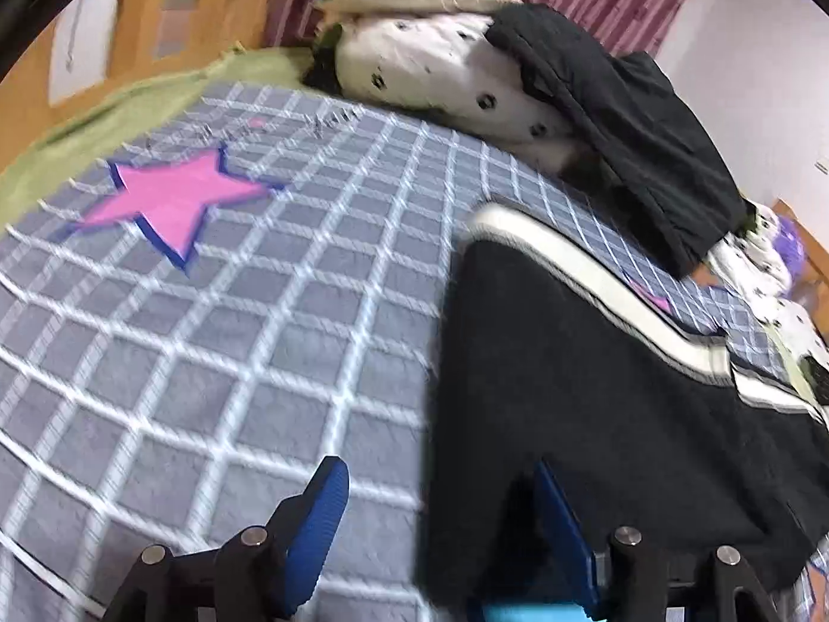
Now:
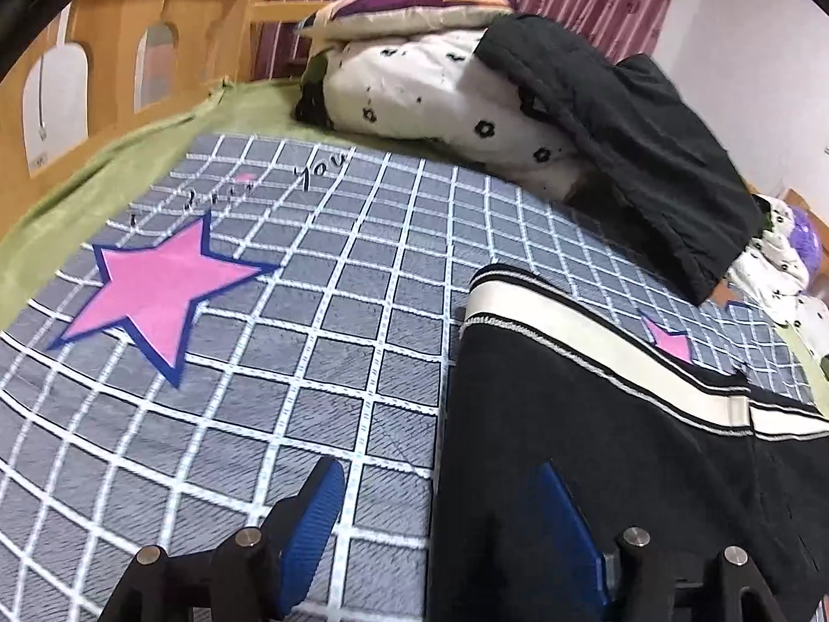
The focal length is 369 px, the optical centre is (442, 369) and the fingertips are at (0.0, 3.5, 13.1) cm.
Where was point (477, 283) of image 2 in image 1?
[479, 207]
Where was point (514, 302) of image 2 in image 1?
[514, 224]
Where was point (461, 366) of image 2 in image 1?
[460, 283]
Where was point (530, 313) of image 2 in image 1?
[526, 234]
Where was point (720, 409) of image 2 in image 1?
[702, 358]
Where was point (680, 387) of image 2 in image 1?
[663, 329]
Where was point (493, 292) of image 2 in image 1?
[494, 214]
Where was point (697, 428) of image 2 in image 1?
[680, 372]
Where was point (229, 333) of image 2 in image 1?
[239, 233]
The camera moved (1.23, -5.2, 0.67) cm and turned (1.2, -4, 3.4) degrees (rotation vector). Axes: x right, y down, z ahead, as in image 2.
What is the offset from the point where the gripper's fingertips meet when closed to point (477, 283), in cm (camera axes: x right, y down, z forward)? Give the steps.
Same point in image 1: (479, 207)
Lens distortion: too large to triangulate
Depth ≈ 23.0 cm
Right of the camera = (x - centre x) * depth / focal length = (477 - 442) * 23.0 / 369 = 2.2 cm
Down from the camera = (y - centre y) * depth / focal length = (283 - 369) * 23.0 / 369 = -5.4 cm
From the fingertips = (right, down, depth) - fingertips = (2.2, -5.4, 23.0) - (0.0, 3.5, 13.1) = (2.2, -8.9, 9.9) cm
Between the fingers? no
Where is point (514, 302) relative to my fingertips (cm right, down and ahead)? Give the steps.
Same point in image 1: (514, 224)
Lens distortion: too large to triangulate
Depth ≈ 21.7 cm
Right of the camera ≈ 4.3 cm
Down from the camera ≈ -4.1 cm
From the fingertips = (right, down, depth) - fingertips = (4.3, -4.1, 21.7) - (0.0, 3.5, 13.1) = (4.3, -7.6, 8.6) cm
Between the fingers? no
